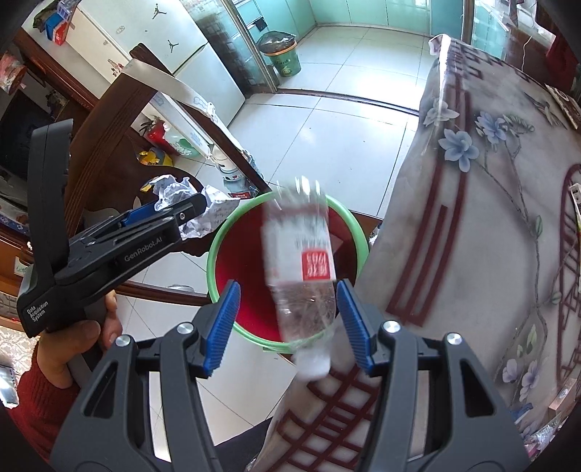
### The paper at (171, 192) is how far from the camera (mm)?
roughly 181 millimeters

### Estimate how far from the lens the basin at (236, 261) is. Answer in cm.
roughly 39.3 centimeters

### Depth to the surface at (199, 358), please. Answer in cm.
roughly 6.4 centimeters

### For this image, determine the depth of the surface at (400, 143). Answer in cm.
roughly 102.0 centimeters

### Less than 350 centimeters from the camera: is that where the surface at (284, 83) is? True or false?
true

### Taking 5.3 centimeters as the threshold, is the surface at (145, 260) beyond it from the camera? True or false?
true

